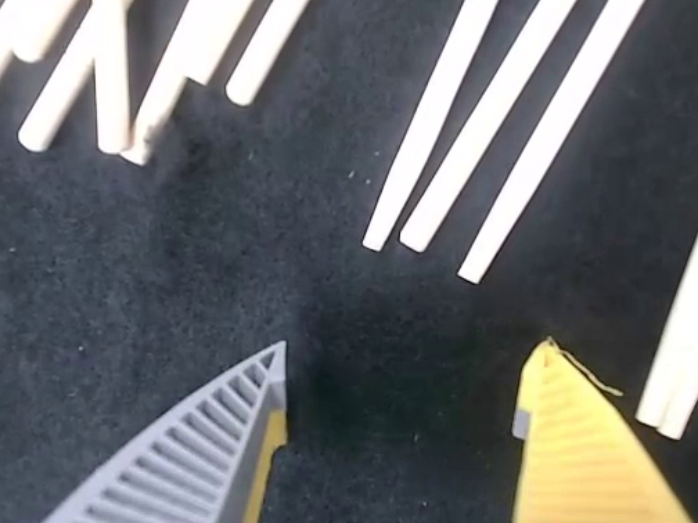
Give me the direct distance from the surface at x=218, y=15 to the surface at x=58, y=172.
They're about 4.7 cm apart.
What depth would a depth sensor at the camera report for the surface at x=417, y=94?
Close to 12.8 cm.
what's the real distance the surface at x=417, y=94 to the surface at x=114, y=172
Around 6.5 cm.
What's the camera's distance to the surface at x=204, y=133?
Somewhere near 13.0 cm.
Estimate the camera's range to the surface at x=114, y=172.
13.1 cm.
